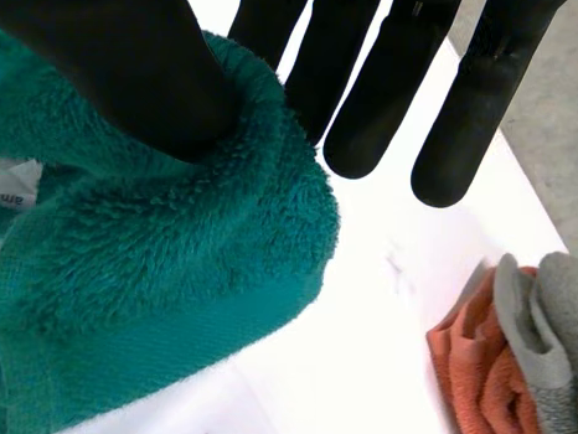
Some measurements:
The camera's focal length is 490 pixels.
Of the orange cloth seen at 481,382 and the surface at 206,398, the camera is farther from the orange cloth seen at 481,382.
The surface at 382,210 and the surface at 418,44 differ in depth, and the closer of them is the surface at 418,44.
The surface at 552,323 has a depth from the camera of 30.7 centimetres.
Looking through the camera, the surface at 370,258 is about 33.8 centimetres away.
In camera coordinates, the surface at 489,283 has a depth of 41.4 centimetres.
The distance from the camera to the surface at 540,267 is 38.1 centimetres.
